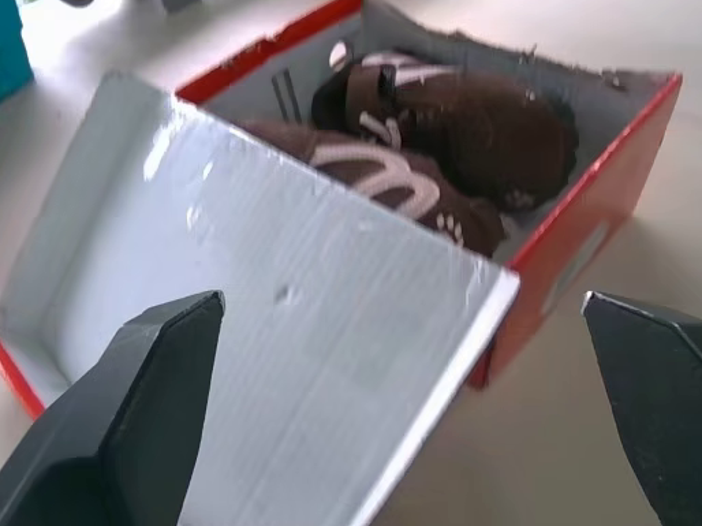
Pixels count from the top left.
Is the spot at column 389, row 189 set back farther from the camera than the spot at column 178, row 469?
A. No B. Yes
B
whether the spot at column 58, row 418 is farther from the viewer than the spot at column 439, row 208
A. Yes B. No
B
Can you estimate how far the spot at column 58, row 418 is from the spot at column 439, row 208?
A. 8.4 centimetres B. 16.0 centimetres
B
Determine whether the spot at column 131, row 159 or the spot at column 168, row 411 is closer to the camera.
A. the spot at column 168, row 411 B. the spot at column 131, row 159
A
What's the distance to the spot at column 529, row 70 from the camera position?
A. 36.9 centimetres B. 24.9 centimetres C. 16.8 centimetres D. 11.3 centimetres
B
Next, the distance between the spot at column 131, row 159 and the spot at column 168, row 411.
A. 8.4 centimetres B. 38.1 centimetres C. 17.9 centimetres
C
